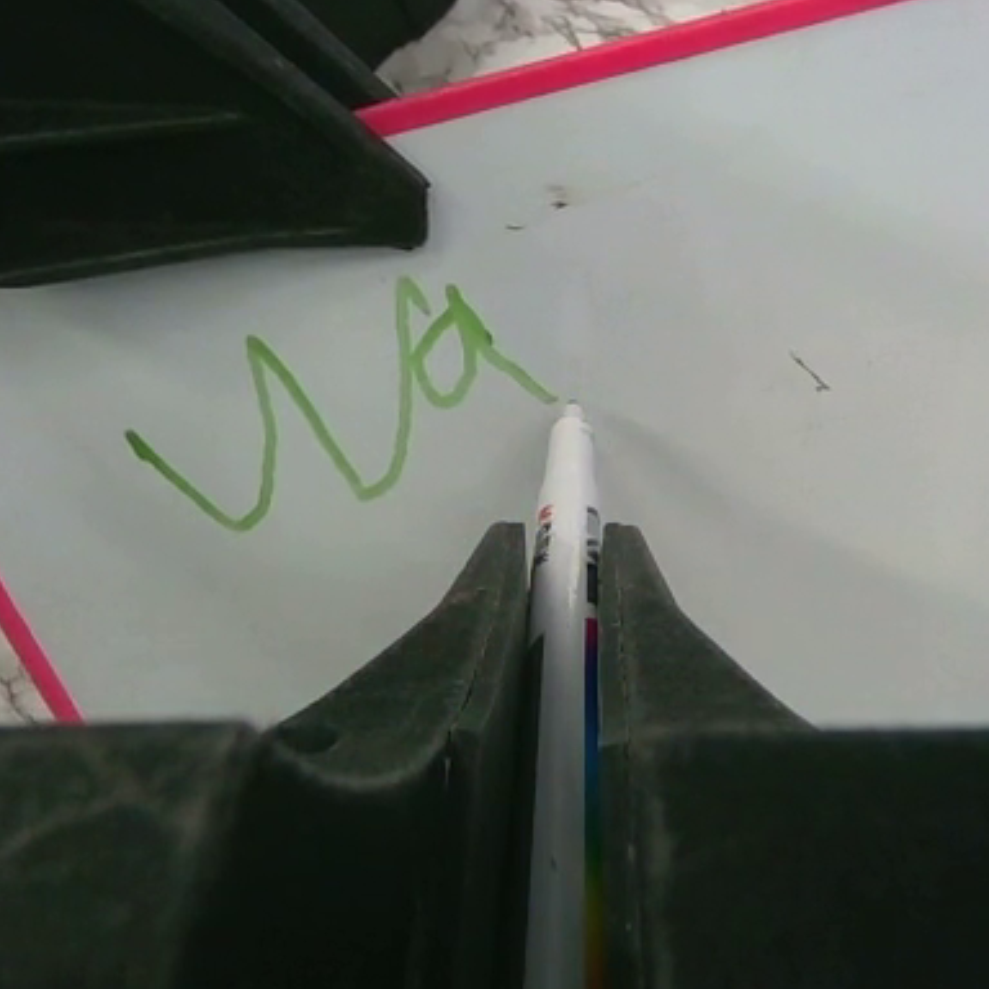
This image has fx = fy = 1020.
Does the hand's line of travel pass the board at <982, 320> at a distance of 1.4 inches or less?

nope

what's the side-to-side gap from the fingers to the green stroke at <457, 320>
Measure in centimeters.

2.4 centimeters to the left

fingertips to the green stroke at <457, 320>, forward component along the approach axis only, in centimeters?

about 5.8 centimeters

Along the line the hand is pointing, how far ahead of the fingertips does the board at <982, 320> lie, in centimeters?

about 5.9 centimeters

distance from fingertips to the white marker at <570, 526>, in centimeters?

about 0.6 centimeters

